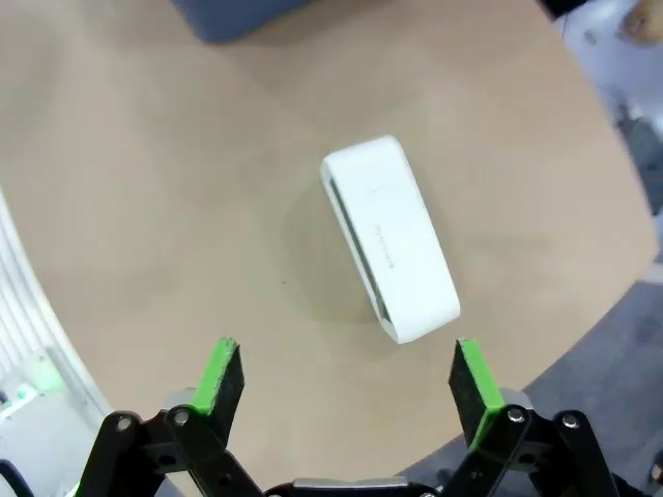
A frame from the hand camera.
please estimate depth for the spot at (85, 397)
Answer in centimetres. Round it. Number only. 44
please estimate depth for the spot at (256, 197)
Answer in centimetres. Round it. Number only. 30
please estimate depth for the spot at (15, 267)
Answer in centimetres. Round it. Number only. 43
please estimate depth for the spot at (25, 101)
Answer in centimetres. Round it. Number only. 28
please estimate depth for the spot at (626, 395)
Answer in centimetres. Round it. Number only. 117
